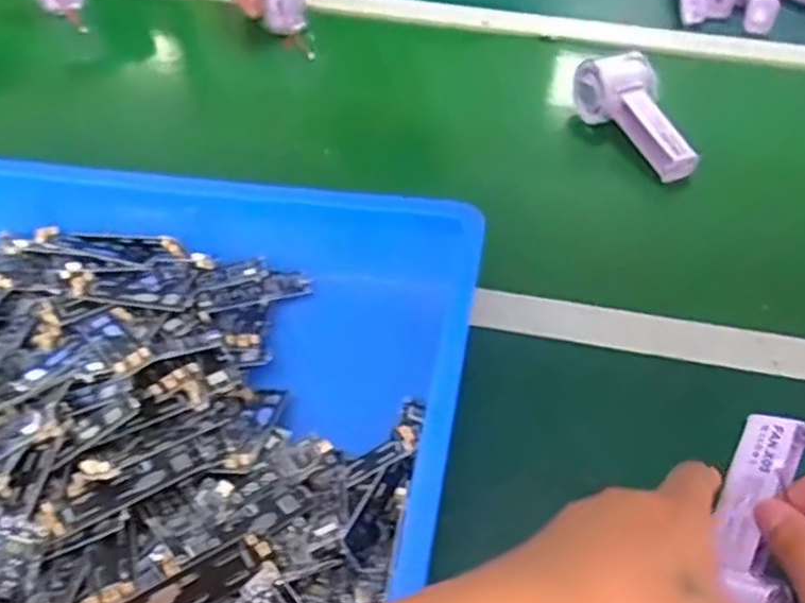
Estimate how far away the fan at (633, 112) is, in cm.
67.6
